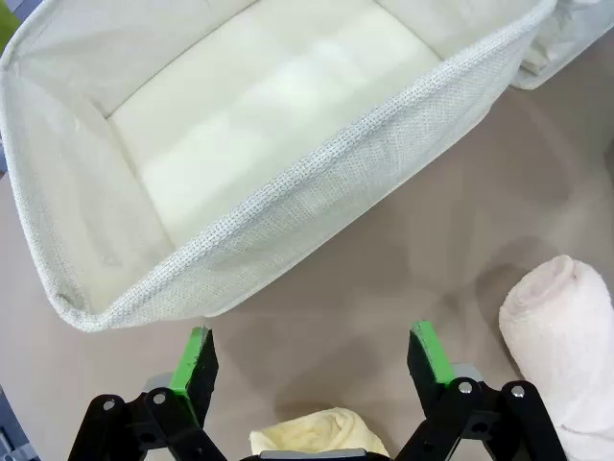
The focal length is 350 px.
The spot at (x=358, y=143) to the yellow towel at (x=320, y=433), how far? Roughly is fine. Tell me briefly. Looks like 8 inches.
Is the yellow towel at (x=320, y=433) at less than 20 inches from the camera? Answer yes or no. yes
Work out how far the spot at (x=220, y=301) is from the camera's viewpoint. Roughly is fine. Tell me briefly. Estimated at 8 inches.
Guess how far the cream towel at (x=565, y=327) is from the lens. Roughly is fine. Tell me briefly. I'd estimate 6 inches.
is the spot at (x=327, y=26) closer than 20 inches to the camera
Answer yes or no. yes
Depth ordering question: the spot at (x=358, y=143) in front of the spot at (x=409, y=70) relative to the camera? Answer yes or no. yes
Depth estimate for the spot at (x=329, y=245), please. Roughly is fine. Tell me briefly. Depth: 9 inches.
